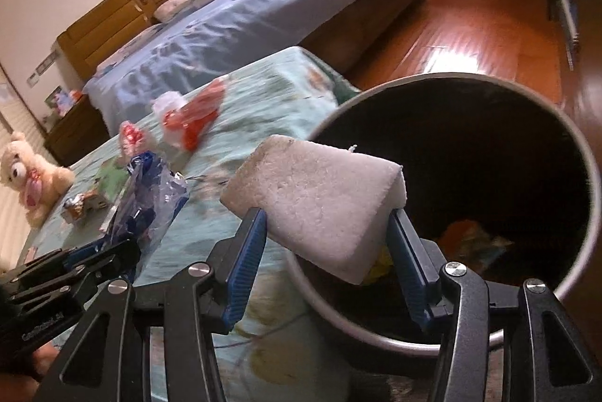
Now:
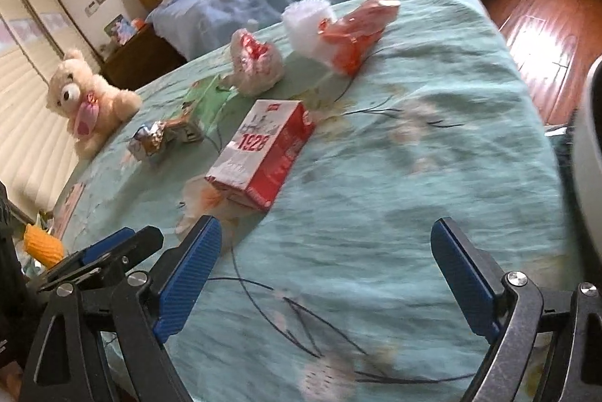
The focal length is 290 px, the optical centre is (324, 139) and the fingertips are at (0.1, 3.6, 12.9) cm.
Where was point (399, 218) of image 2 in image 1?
[191, 248]
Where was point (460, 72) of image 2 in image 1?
[254, 139]
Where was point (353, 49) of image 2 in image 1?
[187, 132]
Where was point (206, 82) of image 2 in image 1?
[109, 162]
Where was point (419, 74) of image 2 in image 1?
[229, 145]
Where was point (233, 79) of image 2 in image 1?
[121, 160]
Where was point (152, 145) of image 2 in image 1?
[76, 211]
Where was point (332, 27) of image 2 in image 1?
[173, 117]
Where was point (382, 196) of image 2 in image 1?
[187, 235]
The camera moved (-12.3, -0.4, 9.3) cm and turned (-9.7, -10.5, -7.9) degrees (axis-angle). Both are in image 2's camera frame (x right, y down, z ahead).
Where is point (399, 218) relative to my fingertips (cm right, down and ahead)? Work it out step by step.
In image 1: (191, 248)
Lens distortion: too large to triangulate
Depth by eye ≈ 15.6 cm
Right of the camera ≈ 4.2 cm
Down from the camera ≈ 4.5 cm
From the fingertips = (right, down, depth) − fingertips = (4.2, 4.5, 15.6) − (0.1, 3.6, 12.9) = (4.1, 0.9, 2.7) cm
Is that point where the fingertips would close? no
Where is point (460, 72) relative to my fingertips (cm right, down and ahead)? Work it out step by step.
In image 1: (254, 139)
Lens distortion: too large to triangulate
Depth by eye ≈ 21.1 cm
Right of the camera ≈ 11.0 cm
Down from the camera ≈ -5.4 cm
From the fingertips = (right, down, depth) − fingertips = (11.0, -5.4, 21.1) − (0.1, 3.6, 12.9) = (10.9, -9.0, 8.2) cm
Is that point where the fingertips would close? no
